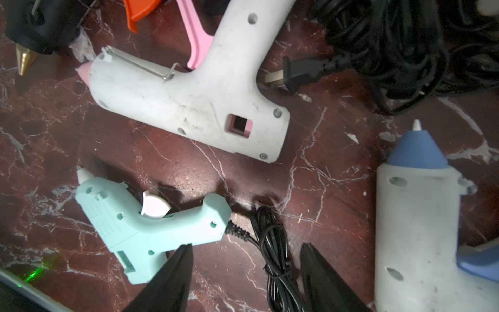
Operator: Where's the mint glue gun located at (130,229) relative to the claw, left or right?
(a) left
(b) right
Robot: a
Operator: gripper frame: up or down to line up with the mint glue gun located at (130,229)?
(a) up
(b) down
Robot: b
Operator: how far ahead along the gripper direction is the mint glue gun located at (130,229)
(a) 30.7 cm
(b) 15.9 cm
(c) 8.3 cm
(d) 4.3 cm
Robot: d
